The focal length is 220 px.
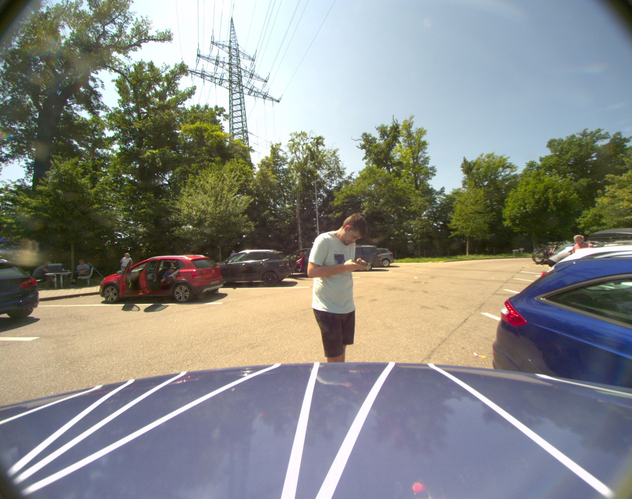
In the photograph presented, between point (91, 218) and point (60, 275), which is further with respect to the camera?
point (91, 218)

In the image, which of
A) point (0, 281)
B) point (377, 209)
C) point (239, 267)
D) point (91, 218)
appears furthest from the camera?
point (377, 209)

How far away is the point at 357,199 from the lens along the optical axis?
30570mm

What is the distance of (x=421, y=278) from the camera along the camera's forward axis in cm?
1153

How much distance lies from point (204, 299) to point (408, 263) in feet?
57.3

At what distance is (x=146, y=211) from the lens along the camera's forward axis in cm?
2131

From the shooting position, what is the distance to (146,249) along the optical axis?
812 inches

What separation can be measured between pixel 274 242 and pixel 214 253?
6083 mm

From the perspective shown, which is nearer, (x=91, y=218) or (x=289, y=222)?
(x=91, y=218)

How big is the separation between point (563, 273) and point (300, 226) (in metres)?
23.0

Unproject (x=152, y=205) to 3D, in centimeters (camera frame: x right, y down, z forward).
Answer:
(-1540, -431, 2068)

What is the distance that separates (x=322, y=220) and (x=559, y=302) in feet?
85.9

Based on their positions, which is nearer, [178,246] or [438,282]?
[438,282]

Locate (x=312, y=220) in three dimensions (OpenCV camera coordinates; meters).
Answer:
(-0.58, -4.03, 28.48)

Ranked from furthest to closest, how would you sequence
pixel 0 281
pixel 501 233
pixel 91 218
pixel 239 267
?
pixel 501 233, pixel 91 218, pixel 239 267, pixel 0 281

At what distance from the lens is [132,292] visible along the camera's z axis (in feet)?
24.8

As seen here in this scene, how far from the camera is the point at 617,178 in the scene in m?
14.2

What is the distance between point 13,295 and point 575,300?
9.64m

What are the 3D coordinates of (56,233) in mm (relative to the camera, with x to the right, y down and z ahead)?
(-13600, -946, 11580)

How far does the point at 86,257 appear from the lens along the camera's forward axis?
17598mm

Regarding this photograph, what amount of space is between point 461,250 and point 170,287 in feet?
128

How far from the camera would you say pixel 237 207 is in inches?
637

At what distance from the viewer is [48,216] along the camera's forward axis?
11.3m
